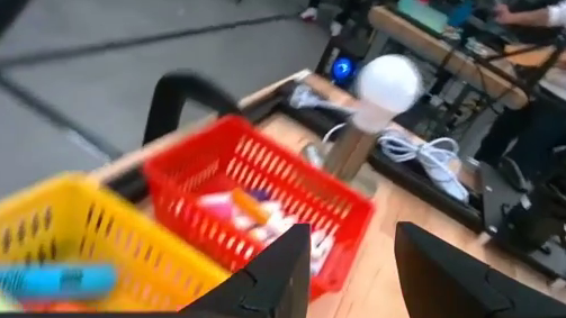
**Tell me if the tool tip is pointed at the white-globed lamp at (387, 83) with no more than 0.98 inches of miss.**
no

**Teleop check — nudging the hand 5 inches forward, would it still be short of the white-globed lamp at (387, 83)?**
yes

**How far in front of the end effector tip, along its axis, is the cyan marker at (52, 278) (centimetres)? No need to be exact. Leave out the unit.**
6

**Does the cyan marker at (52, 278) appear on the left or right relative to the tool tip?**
left

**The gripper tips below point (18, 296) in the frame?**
no

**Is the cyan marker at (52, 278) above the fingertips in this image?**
no

